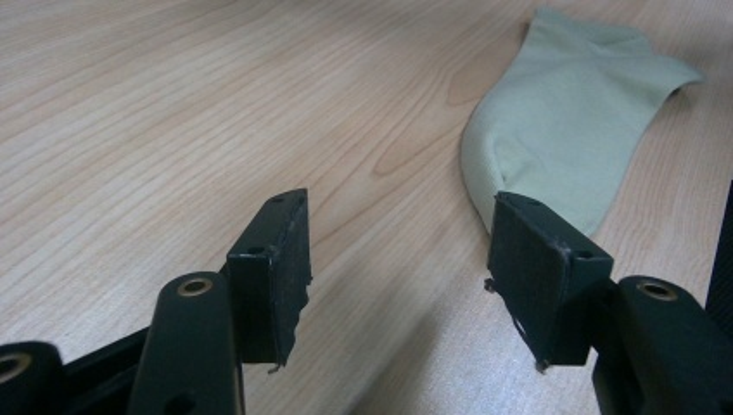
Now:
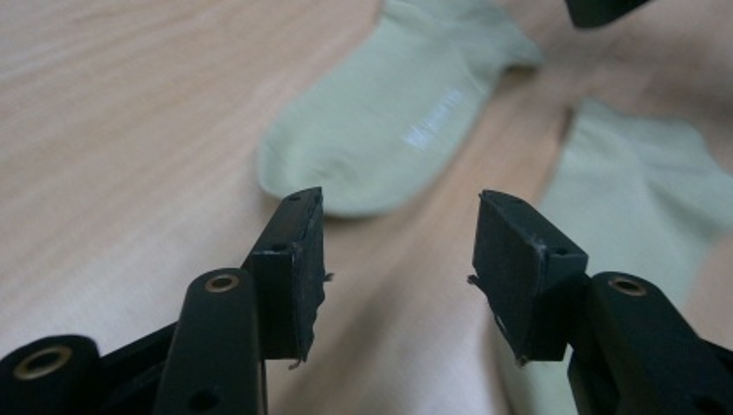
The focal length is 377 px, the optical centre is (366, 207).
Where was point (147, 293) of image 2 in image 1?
[142, 122]
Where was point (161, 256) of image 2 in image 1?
[156, 98]
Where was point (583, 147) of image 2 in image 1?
[540, 44]
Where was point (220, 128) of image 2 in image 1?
[213, 18]
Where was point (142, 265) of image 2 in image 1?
[138, 103]
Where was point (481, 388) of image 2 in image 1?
[449, 204]
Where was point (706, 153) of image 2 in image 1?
[650, 51]
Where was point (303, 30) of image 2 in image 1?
out of view
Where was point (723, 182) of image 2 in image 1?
[663, 64]
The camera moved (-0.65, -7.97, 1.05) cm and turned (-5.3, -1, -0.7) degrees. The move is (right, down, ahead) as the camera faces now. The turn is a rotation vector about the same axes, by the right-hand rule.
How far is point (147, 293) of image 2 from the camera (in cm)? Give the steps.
Same point in image 1: (142, 122)
Lens distortion: small
With the camera's turn undone = (142, 122) rotated by (5.3, 1, 0.7) degrees = (146, 83)
Shift in y = 83 - 293 = -210 px
Pixels from centre = 83 - 207 = -124 px
Depth = (focal length × move down - pixels from centre × move ahead) / shift = (377 × (-7.97) - (-124) × 1.05) / (-210) = (-3004.69 - (-130.2)) / (-210) = -2874.49 / (-210) = 13.7 cm
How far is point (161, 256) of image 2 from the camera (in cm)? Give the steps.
Same point in image 1: (156, 98)
Lens distortion: small
With the camera's turn undone = (156, 98) rotated by (5.3, 1, 0.7) degrees = (160, 58)
Shift in y = 58 - 256 = -198 px
Pixels from centre = 58 - 207 = -149 px
Depth = (focal length × move down - pixels from centre × move ahead) / shift = (377 × (-7.97) - (-149) × 1.05) / (-198) = (-3004.69 - (-156.45)) / (-198) = -2848.24 / (-198) = 14.4 cm
